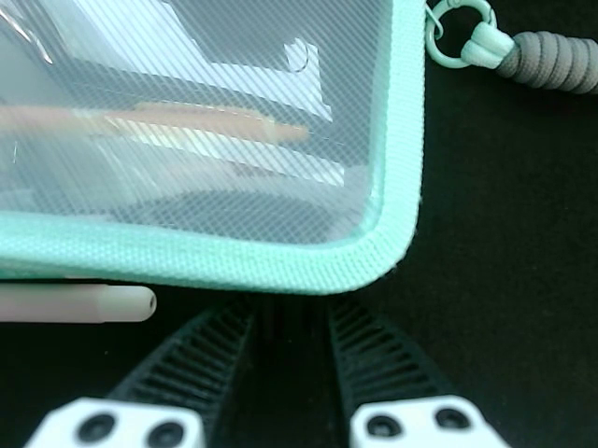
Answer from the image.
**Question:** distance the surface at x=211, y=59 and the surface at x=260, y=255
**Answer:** 9.2 cm

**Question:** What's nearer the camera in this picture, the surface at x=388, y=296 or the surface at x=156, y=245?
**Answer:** the surface at x=156, y=245

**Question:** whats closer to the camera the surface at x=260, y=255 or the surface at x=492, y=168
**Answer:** the surface at x=260, y=255

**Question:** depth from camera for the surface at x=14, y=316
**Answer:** 14.9 cm

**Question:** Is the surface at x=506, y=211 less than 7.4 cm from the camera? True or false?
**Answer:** false

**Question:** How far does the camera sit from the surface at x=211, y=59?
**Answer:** 16.4 cm

